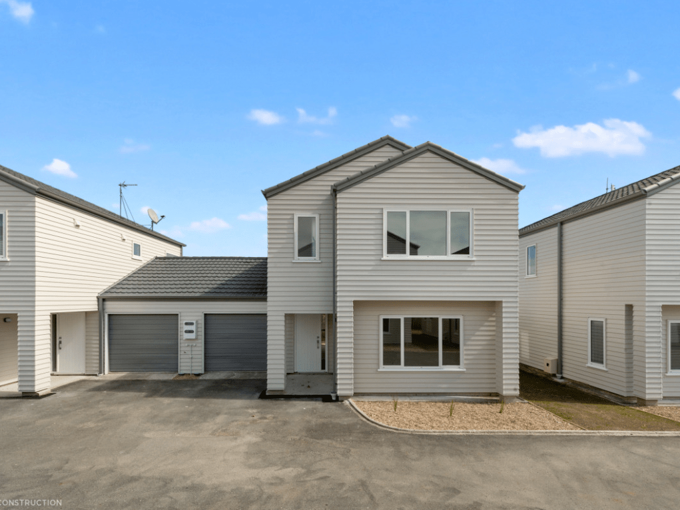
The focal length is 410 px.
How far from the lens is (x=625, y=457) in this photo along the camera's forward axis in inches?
319

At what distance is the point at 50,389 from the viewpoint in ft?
42.4

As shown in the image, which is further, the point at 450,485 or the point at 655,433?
the point at 655,433

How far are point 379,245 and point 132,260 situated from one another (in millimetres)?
11982

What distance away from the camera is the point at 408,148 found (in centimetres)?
1475

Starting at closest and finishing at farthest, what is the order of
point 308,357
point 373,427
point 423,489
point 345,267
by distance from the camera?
point 423,489
point 373,427
point 345,267
point 308,357

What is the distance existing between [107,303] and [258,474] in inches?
451

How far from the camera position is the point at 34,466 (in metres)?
7.50

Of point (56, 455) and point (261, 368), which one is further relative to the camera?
point (261, 368)

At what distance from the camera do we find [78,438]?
8873mm

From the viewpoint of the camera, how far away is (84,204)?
1611 centimetres

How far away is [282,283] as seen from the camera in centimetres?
1278

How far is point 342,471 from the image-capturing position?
7.33 meters

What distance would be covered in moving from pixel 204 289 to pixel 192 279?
1.02 m

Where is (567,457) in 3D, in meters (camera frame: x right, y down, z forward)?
(4.37, 3.89, 8.03)

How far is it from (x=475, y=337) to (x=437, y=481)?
20.1 feet

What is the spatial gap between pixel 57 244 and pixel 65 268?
91 centimetres

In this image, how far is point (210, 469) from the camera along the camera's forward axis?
24.2ft

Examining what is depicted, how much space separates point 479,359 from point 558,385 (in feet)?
13.4

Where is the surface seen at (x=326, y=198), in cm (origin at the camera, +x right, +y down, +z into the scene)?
(-43, -182, 1328)

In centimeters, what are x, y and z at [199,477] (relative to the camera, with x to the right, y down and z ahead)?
(-242, 382, 709)

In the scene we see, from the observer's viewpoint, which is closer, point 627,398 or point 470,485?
point 470,485

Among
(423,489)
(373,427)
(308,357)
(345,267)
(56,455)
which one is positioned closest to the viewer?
(423,489)
